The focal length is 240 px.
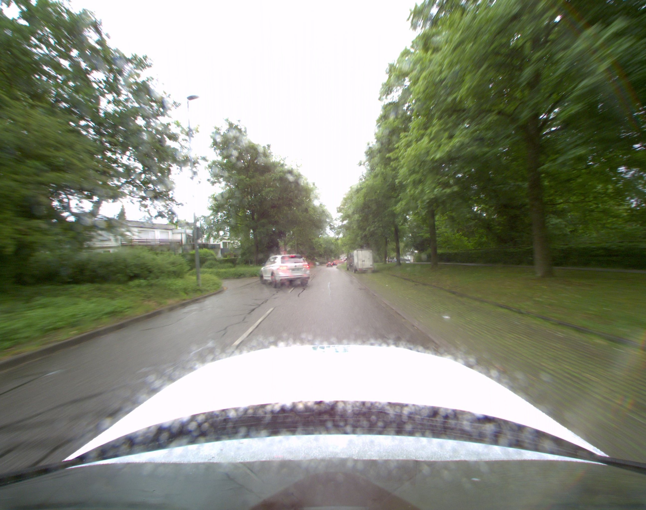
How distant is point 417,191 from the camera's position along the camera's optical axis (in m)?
6.67

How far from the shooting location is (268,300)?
852cm

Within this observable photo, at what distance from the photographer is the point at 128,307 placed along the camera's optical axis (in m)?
7.14

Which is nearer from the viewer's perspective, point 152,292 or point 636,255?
point 152,292

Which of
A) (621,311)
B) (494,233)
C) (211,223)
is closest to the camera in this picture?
(621,311)

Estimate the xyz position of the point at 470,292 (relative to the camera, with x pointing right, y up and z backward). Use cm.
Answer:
(459, -123, -773)

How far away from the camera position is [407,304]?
7031 mm

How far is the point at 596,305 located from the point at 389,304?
4.35m

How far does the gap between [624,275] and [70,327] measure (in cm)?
1473

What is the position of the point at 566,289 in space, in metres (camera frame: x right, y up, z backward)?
(6.23, -0.93, -6.29)

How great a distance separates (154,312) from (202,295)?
300 cm

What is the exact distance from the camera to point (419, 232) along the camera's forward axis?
32310mm

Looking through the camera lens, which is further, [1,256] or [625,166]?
[625,166]

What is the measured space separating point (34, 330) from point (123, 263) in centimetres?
527

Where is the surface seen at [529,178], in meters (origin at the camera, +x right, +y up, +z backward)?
(6.58, 2.41, -7.87)

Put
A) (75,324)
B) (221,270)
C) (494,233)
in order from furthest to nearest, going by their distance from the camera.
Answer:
(221,270)
(494,233)
(75,324)

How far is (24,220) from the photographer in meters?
6.17

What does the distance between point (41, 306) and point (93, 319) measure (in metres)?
1.08

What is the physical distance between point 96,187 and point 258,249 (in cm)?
2144

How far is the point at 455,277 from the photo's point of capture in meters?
10.8

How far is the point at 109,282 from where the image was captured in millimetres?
9156

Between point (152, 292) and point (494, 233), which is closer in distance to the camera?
point (152, 292)

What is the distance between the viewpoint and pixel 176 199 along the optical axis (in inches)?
600
